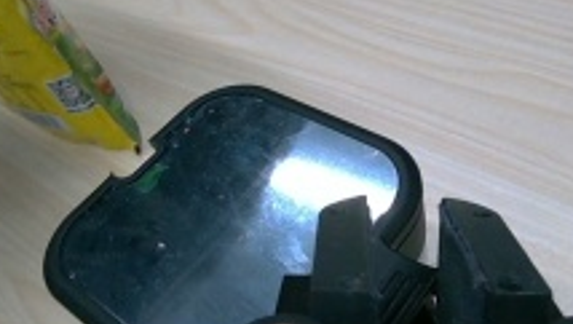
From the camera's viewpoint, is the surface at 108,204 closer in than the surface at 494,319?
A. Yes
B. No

B

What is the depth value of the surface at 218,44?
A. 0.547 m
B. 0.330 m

B

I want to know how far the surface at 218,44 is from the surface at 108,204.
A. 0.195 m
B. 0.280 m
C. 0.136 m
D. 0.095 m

A

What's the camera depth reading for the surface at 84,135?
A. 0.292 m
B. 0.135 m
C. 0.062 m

A

